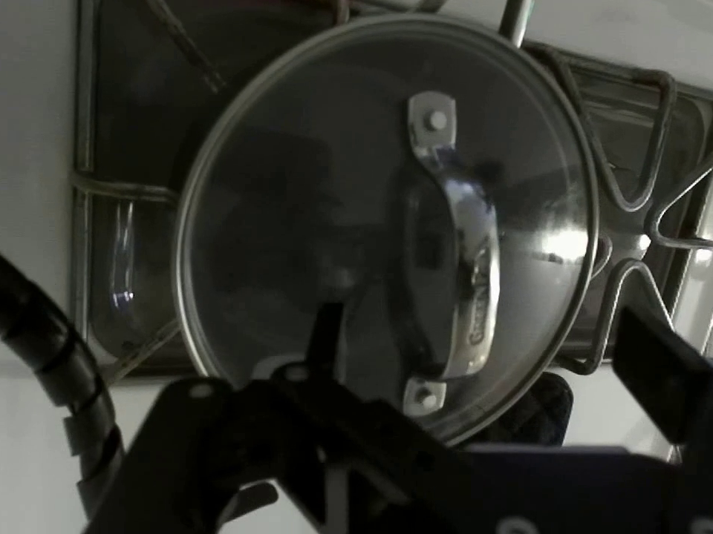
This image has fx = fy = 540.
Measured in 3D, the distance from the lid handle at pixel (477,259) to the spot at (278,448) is 85 mm.
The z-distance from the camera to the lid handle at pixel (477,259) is 167 mm.
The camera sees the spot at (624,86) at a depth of 373 mm.
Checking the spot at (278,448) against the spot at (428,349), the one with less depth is the spot at (278,448).
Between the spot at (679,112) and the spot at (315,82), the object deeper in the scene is the spot at (679,112).
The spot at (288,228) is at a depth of 182 mm.
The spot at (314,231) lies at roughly 184 mm from the camera.
